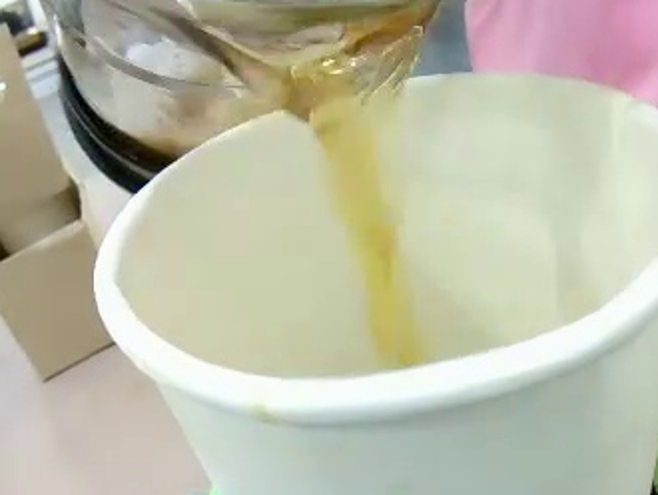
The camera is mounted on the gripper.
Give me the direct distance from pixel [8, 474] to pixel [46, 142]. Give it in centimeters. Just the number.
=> 23.9
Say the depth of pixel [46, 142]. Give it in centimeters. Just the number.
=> 51.0
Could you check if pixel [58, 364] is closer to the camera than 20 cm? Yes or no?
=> no
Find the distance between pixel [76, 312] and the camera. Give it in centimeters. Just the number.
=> 47.6
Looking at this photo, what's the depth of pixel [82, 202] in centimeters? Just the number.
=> 51.9
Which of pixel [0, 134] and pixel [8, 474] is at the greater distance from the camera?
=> pixel [0, 134]
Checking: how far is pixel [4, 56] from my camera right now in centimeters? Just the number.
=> 46.4
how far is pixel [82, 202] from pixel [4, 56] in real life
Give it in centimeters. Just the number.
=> 12.2
